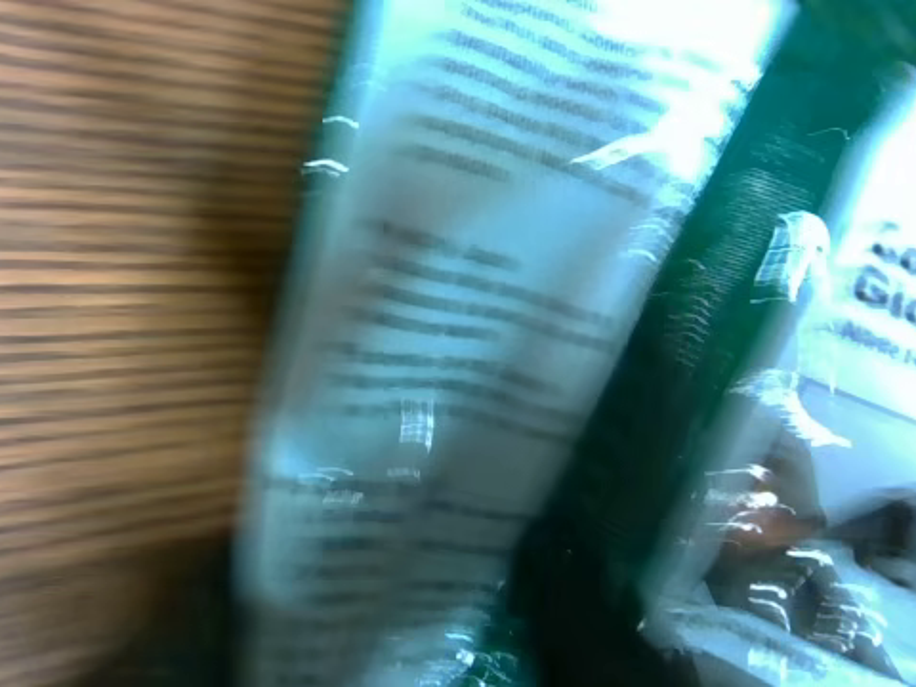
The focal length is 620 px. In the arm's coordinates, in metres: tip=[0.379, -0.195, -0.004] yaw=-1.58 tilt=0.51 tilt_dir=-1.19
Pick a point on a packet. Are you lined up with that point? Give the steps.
Packet: at (529, 117)
Going straight down, the gripper lands at: (378, 564)
Offset right in the picture ≈ 0.017 m
Offset up in the picture ≈ 0.065 m
Picture right, in the arm's axes = (cos(yaw), sin(yaw)) = (cos(-1.58), sin(-1.58)) = (-0.009, -1.000)
Picture up, in the arm's axes = (-sin(yaw), cos(yaw)) = (1.000, -0.009)
Move = offset right · picture right + offset up · picture up = 0.017 · (-0.009, -1.000) + 0.065 · (1.000, -0.009) = (0.065, -0.018) m
New position = tip + move = (0.379, -0.195) + (0.065, -0.018) = (0.444, -0.213) m
Length of the move = √(0.065² + (-0.018)²) = 0.067 m
Lined up (within 0.02 m)? 0.067 ≥ 0.02, so no
